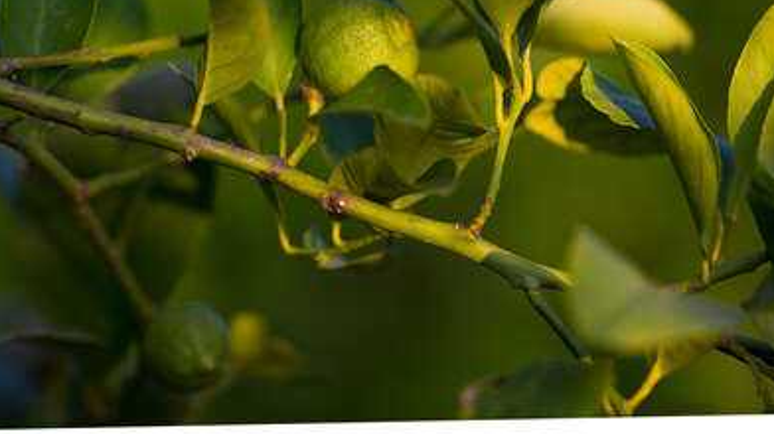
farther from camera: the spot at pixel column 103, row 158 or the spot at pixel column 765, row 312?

The spot at pixel column 103, row 158

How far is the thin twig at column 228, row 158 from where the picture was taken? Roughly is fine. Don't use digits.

Four hundred eighty-six millimetres

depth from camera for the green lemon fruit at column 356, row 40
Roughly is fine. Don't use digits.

Four hundred eighty millimetres

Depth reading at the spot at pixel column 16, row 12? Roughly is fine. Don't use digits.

Five hundred forty-seven millimetres

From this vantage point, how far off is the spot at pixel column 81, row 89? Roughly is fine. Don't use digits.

Five hundred seventy-four millimetres

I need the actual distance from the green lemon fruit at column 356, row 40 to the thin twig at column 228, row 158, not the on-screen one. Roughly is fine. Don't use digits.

Fifty-four millimetres

